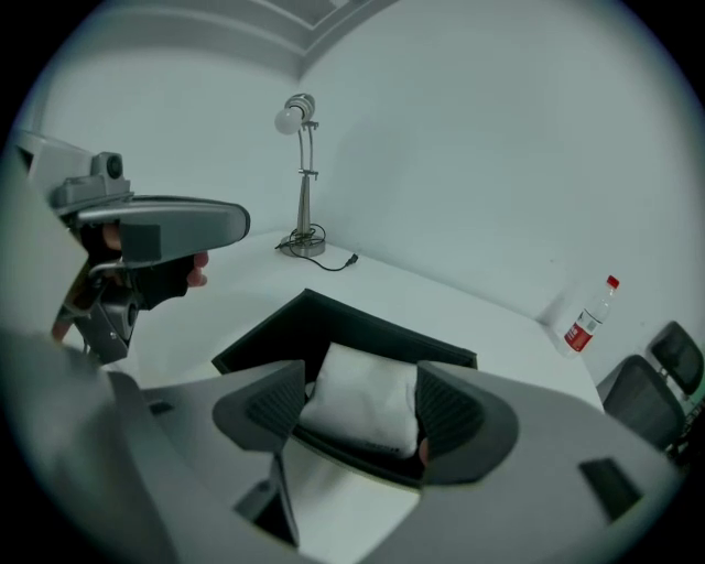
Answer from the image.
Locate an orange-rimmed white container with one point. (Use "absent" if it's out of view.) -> absent
Locate any container with one point. (Use "absent" if it's out of view.) -> x=275, y=332
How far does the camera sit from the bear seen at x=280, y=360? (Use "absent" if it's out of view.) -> absent
